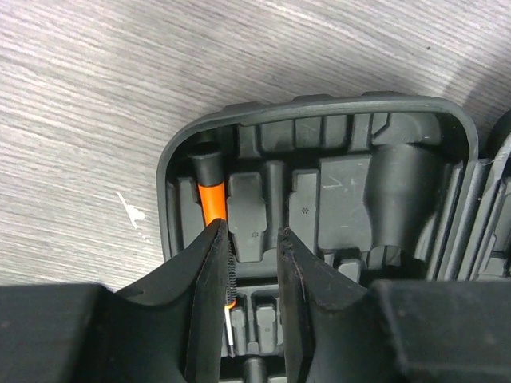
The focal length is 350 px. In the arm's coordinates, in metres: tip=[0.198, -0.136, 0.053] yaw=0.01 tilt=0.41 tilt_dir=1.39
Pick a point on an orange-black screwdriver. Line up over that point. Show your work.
Orange-black screwdriver: pixel (211, 200)
Spot straight below the gripper: (248, 212)
Gap right in the image ~ -0.018 m
Gap up in the image ~ 0.008 m
Image right, in the arm's axes = (cos(yaw), sin(yaw)) = (cos(0.01), sin(0.01)) = (1.000, 0.010)
Image up, in the arm's axes = (-sin(yaw), cos(yaw)) = (-0.010, 1.000)
Move = gap right * image right + gap up * image up = -0.018 * (1.000, 0.010) + 0.008 * (-0.010, 1.000) = (-0.018, 0.008) m
New position = tip + move = (0.198, -0.136) + (-0.018, 0.008) = (0.180, -0.128) m
Distance to move = sqrt((-0.018)**2 + 0.008**2) = 0.01970 m
Lined up to begin with (within 0.02 m)? 0.01970 < 0.02, so yes
